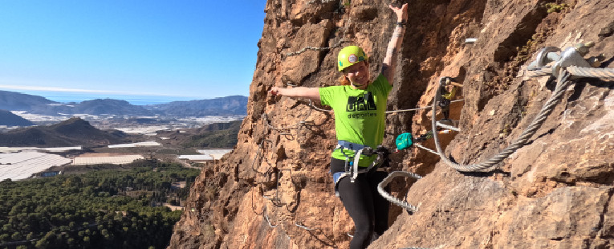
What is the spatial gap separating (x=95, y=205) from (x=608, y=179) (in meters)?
50.3

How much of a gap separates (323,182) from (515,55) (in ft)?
14.8

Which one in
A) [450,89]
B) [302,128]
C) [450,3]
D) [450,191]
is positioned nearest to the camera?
[450,191]

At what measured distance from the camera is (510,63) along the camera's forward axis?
113 inches

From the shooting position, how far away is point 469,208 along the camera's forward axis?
2197 mm

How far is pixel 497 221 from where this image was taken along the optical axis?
1948 mm

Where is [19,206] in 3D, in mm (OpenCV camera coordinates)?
(-32202, 9220, 37531)

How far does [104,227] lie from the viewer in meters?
36.0

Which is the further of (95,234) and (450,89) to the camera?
(95,234)

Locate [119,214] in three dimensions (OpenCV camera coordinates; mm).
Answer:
(-20975, 10128, 37562)

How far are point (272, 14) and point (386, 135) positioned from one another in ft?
17.4

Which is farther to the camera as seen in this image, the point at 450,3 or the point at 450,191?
the point at 450,3

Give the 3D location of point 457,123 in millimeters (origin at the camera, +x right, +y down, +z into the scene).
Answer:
(1905, -15, 4250)

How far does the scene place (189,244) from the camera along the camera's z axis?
46.3 feet

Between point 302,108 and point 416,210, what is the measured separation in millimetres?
4728

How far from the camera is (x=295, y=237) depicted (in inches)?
272

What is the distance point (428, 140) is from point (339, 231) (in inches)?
94.3

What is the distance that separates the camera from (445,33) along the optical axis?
5.63 meters

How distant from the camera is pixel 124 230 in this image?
118ft

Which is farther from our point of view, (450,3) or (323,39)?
(323,39)

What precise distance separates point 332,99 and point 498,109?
1.54 m

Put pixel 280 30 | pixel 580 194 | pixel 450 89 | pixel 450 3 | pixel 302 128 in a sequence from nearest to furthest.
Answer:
pixel 580 194 < pixel 450 89 < pixel 450 3 < pixel 302 128 < pixel 280 30

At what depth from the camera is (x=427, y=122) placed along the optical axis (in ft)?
18.4
